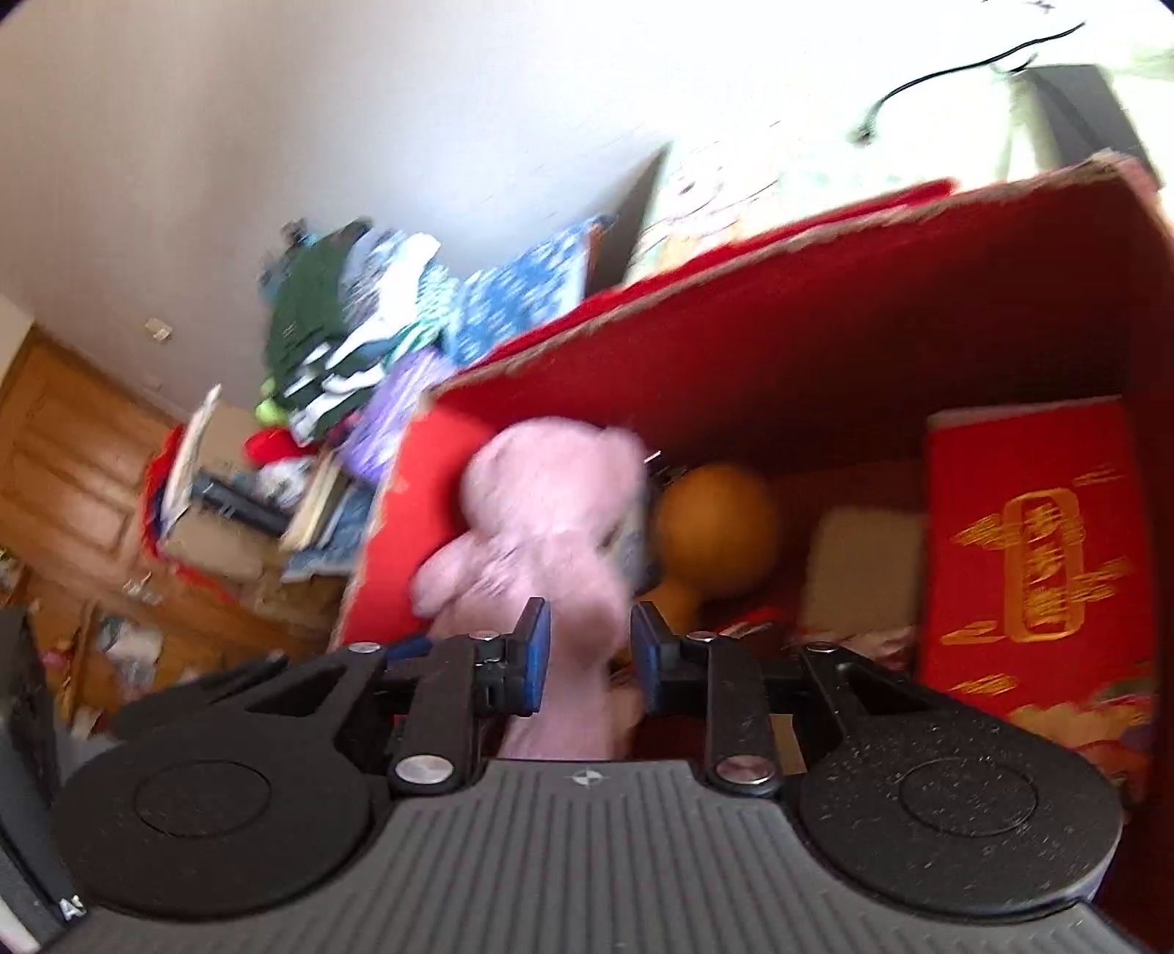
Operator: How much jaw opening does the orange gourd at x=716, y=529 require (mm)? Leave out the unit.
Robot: 53
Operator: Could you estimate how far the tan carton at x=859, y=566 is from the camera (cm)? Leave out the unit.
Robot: 17.7
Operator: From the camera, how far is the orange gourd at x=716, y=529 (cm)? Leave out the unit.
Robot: 20.1
